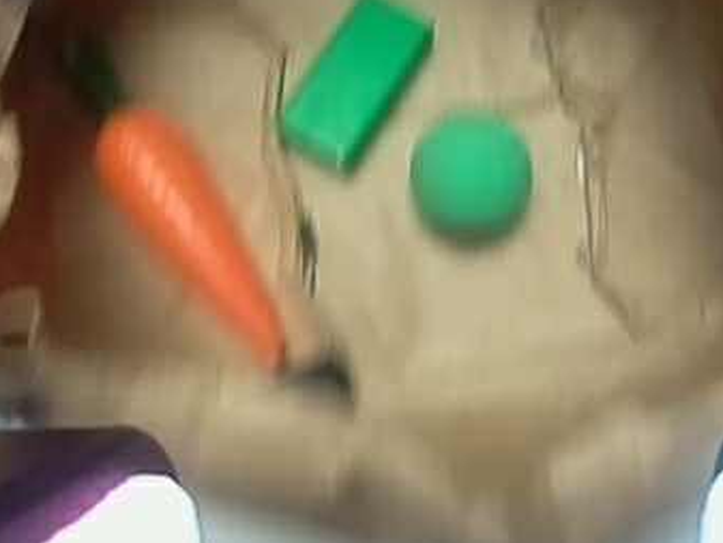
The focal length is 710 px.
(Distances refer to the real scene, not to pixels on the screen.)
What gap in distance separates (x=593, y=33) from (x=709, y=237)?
8.5 centimetres

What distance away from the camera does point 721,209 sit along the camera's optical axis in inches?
9.38

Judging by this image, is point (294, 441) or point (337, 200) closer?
point (294, 441)

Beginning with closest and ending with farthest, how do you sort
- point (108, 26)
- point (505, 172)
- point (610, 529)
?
point (610, 529) → point (505, 172) → point (108, 26)

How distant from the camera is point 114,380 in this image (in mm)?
136

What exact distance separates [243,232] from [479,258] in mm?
84

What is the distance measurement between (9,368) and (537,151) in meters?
0.184

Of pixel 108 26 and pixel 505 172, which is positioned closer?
pixel 505 172

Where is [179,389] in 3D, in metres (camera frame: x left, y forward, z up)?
(0.034, 0.136, -0.022)

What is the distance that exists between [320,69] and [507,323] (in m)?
0.110

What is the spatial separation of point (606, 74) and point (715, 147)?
47mm

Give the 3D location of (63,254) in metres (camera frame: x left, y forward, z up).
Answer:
(0.106, 0.257, 0.006)

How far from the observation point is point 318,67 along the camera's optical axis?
0.808 feet

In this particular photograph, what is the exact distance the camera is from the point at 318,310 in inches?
9.84

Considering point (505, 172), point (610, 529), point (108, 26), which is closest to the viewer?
point (610, 529)

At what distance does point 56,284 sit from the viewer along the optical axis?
25.6cm

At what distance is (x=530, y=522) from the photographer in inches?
5.08

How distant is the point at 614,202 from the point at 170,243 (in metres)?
0.153

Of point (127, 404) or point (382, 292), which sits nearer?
point (127, 404)

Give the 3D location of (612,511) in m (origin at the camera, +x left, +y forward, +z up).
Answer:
(-0.047, 0.131, -0.046)

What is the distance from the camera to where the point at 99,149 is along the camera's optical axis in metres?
0.238

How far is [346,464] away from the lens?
0.132 m

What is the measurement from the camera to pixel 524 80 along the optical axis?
252mm
